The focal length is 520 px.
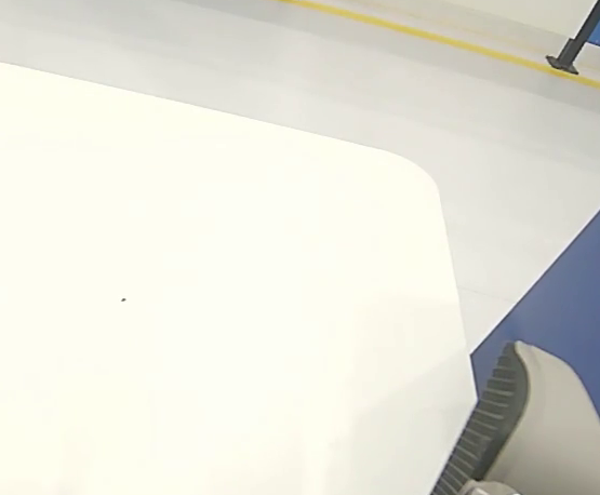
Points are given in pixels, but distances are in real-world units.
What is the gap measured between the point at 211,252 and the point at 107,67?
1.97m

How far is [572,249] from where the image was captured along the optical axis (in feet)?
1.07

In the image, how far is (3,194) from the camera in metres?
0.36

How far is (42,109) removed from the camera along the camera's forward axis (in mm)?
443

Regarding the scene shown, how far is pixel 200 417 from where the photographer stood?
0.27 meters

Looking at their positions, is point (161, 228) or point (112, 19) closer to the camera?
point (161, 228)

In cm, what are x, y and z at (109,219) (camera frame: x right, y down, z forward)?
(-13.2, -2.3, 36.8)

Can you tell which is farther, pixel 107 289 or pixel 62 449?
pixel 107 289

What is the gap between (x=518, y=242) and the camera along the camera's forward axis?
1877mm

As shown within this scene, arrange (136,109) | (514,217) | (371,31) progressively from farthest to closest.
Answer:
(371,31), (514,217), (136,109)

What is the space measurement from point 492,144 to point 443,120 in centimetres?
21.0

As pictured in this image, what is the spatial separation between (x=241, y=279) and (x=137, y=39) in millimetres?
2241

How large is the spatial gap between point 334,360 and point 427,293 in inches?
4.18

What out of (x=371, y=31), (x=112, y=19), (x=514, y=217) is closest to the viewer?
(x=514, y=217)

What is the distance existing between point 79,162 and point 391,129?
6.344ft

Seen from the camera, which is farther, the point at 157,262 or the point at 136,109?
the point at 136,109

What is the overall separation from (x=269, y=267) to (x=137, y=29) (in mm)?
2326

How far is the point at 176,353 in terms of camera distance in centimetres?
29.9

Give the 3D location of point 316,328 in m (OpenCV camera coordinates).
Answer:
(0.013, 0.051, 0.348)

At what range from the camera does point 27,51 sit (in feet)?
6.72

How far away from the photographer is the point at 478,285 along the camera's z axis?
1662 millimetres

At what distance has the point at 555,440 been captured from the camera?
0.266 feet

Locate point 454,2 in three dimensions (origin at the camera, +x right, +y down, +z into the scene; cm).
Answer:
(73.8, -117.4, 296.4)
